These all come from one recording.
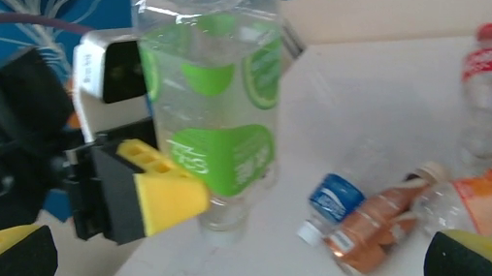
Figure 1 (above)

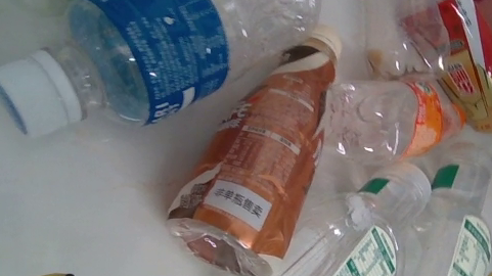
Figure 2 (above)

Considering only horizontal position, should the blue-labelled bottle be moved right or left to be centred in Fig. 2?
right
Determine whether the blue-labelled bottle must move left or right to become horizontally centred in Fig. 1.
left
